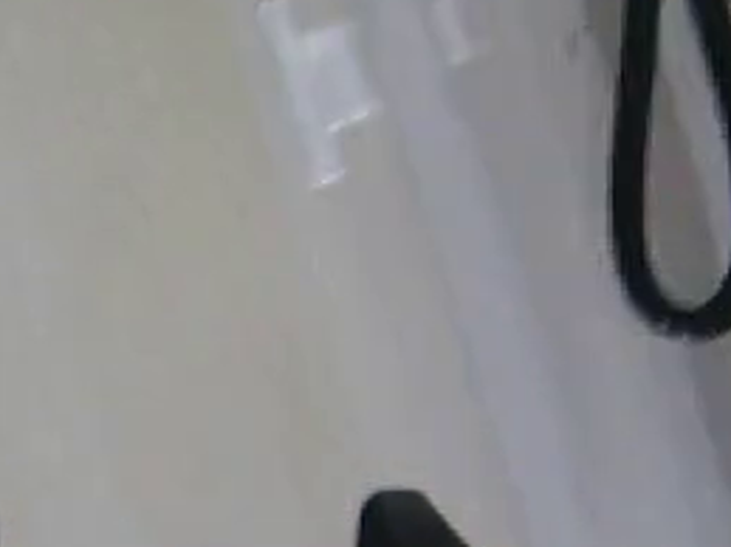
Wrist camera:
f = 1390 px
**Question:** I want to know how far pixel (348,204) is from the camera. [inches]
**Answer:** I'd say 12.7 inches.

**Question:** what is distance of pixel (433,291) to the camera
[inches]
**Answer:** It's roughly 13.0 inches from the lens.

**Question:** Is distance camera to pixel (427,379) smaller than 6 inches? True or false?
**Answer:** false

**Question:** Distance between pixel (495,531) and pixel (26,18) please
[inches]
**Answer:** The distance is about 6.3 inches.

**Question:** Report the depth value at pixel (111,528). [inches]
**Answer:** Pixel (111,528) sits about 12.2 inches away.

